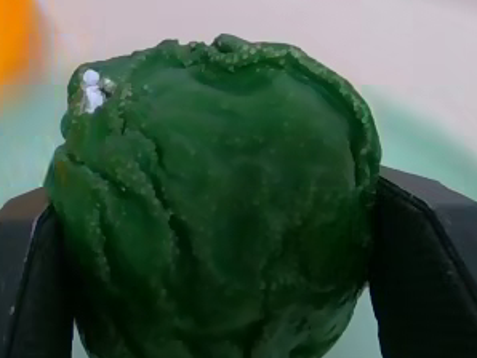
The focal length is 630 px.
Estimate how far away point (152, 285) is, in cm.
7.6
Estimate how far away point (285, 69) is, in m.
0.085
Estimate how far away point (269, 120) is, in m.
0.079
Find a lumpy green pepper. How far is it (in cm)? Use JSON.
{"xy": [212, 178], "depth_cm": 7.5}
